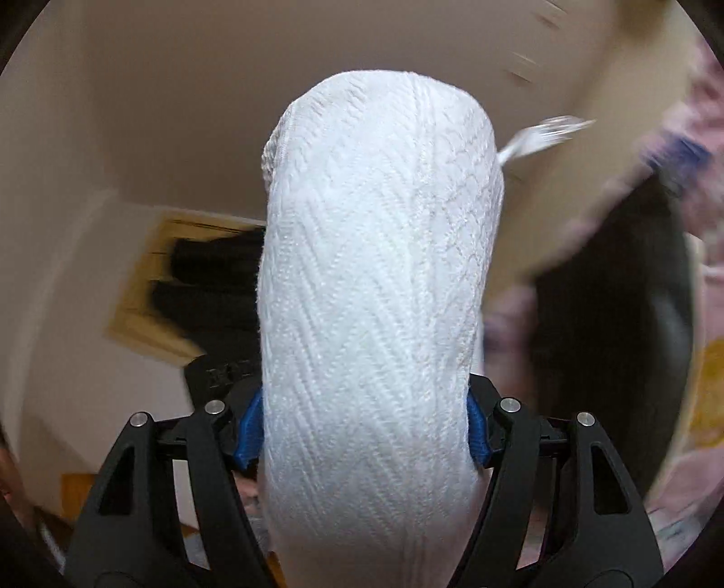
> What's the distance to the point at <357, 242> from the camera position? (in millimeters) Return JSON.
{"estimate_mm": 73}
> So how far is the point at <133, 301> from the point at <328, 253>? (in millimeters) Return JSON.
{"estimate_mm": 1697}
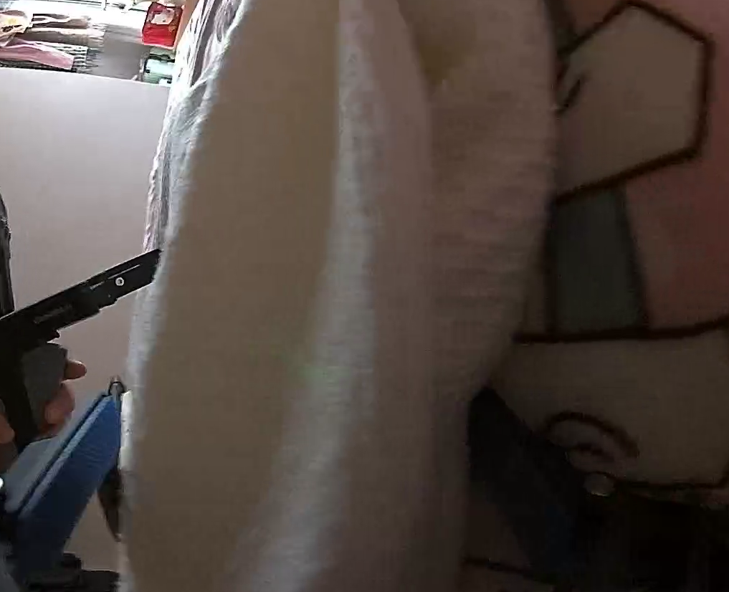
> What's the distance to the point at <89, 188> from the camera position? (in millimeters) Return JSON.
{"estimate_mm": 1911}
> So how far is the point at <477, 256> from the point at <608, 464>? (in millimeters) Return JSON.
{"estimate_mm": 49}
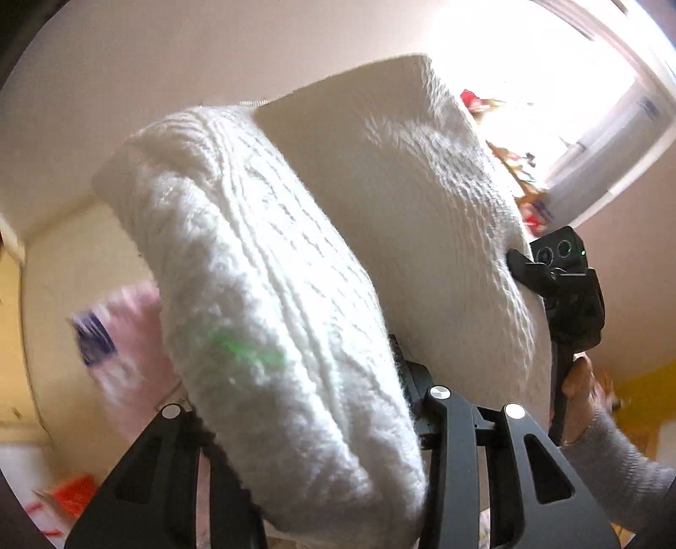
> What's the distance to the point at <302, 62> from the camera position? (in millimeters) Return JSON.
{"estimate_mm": 892}
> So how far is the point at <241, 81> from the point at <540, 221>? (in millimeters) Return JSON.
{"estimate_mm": 2418}
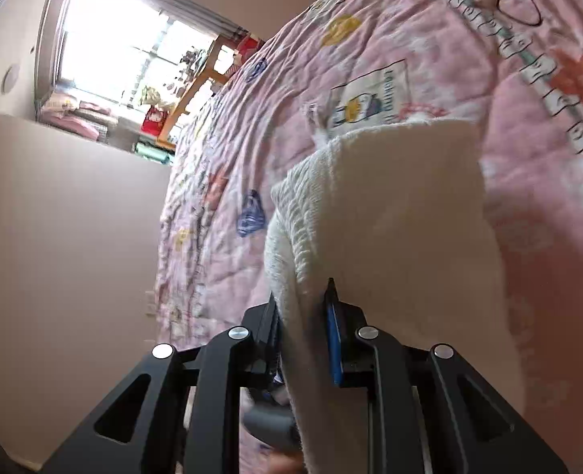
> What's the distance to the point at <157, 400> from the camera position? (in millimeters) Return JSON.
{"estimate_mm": 50}
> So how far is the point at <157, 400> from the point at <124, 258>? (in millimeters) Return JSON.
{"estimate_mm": 2027}
